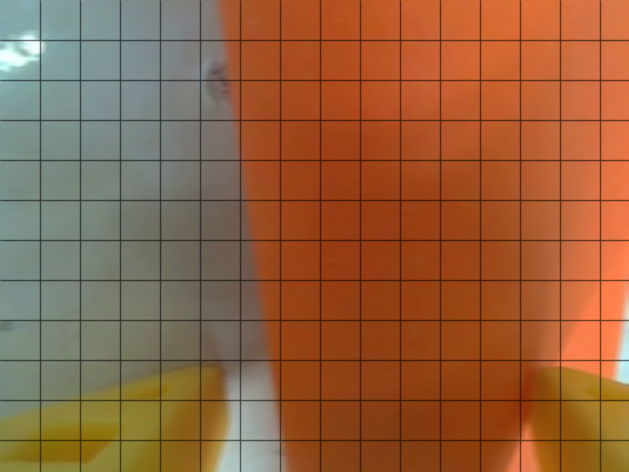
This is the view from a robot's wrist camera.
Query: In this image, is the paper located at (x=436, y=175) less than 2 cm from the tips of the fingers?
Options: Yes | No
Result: No
